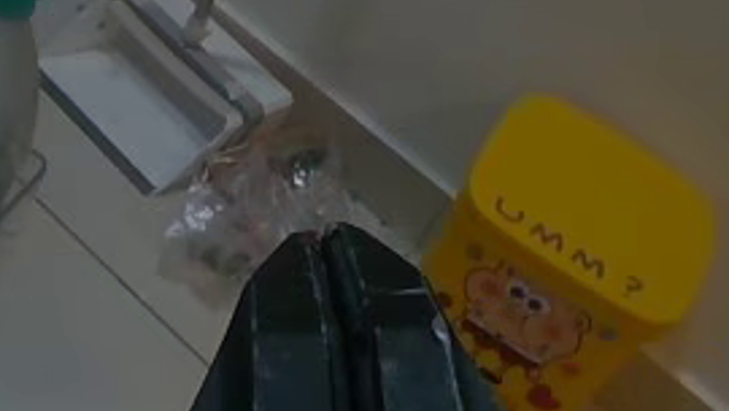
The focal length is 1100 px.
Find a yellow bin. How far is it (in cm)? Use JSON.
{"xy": [568, 255], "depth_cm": 85.3}
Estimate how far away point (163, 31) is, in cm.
101.9
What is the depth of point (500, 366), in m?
0.913
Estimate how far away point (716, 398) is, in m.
0.949
